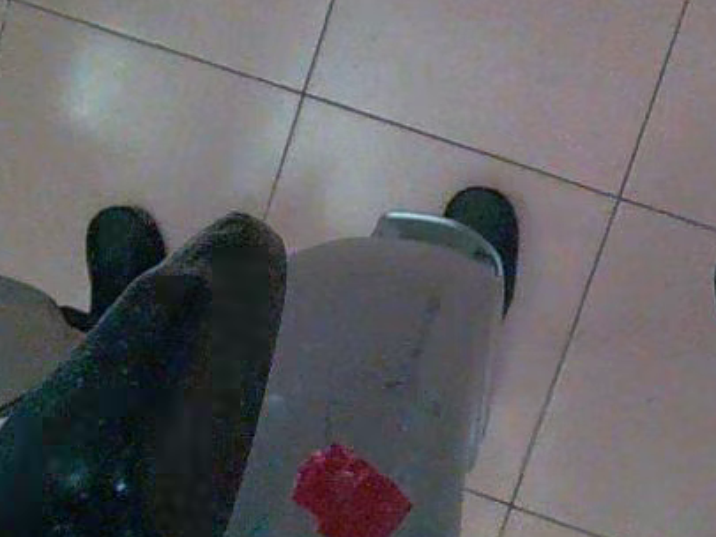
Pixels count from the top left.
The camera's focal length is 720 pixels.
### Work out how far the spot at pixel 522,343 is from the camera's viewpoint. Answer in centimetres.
63.8 centimetres

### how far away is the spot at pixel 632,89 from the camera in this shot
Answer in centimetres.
58.1 centimetres

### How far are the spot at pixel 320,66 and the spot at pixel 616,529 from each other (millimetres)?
497 millimetres

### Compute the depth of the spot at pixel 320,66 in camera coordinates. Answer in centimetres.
63.1 centimetres

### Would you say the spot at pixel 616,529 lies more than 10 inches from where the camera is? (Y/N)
Y

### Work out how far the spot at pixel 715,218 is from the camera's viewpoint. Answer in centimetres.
58.9 centimetres

